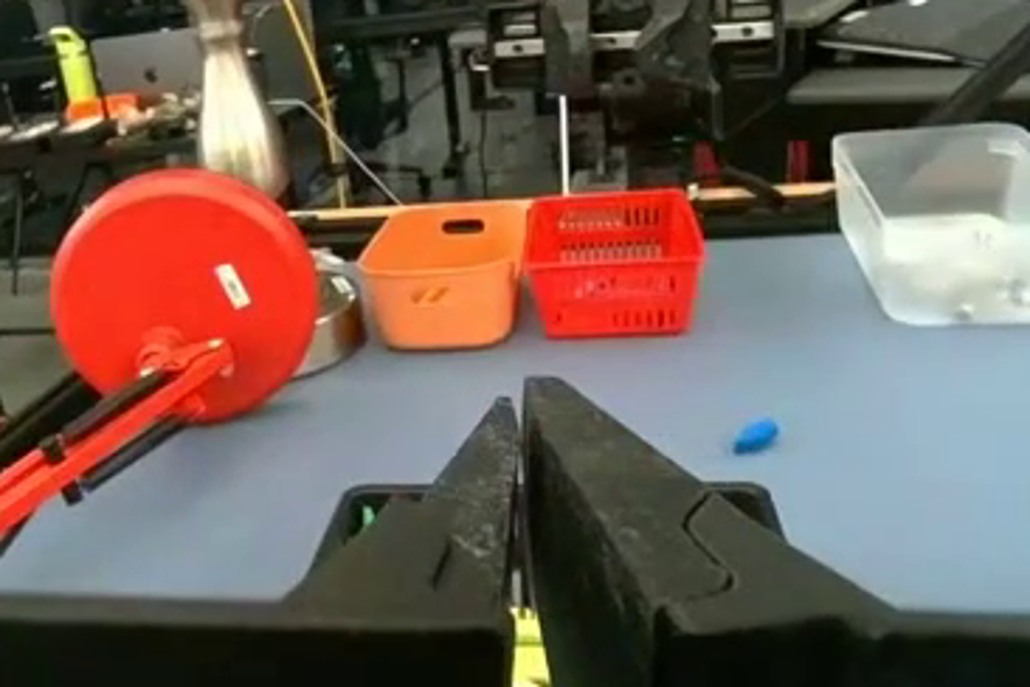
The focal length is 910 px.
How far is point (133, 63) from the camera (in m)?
2.393
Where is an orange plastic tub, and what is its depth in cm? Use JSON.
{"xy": [457, 240], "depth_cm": 70.8}
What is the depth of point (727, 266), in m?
0.671
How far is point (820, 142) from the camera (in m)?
0.973
